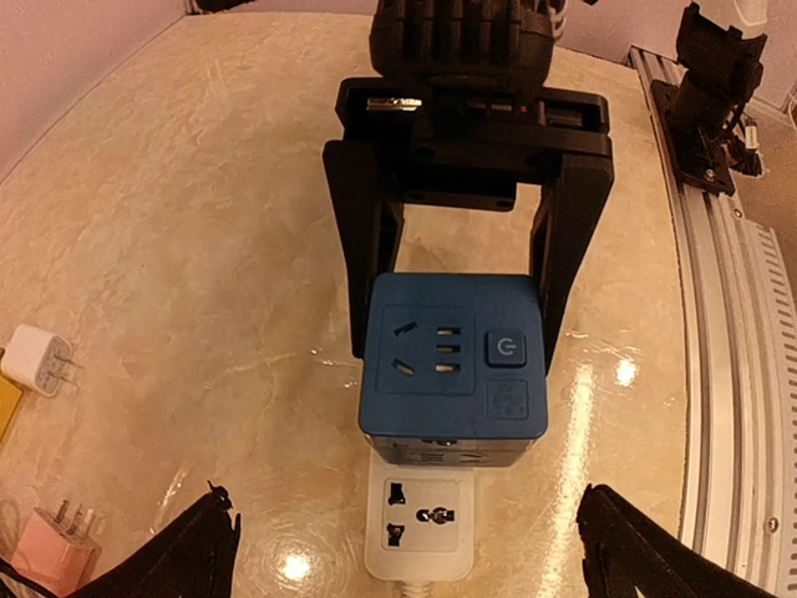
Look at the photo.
If a robot correctly reported which side of the cube @ (455,355) the metal rail @ (735,375) is on, what did it report, left or right?
[1] right [2] left
Answer:
[1]
Suppose someone exchanges the positions of the pink charger @ (56,530) and the metal rail @ (735,375); where would the pink charger @ (56,530) sit relative to the metal rail @ (735,375) in the photo, right or left?
[1] right [2] left
Answer:
[1]
If paint floods the photo upward from the bottom, does the white power strip @ (424,516) stay clear of it longer than the metal rail @ (735,375)?
[1] yes [2] no
Answer:
[2]
Which way should a wrist camera swing, right or left, to re-center its view from the pink charger @ (56,530) to the white power strip @ (424,516)?
[1] right [2] left
Answer:
[1]
Suppose a person claims the cube @ (455,355) is farther from the lens than the metal rail @ (735,375). Is that person right or wrong?
[1] right [2] wrong
Answer:
[2]
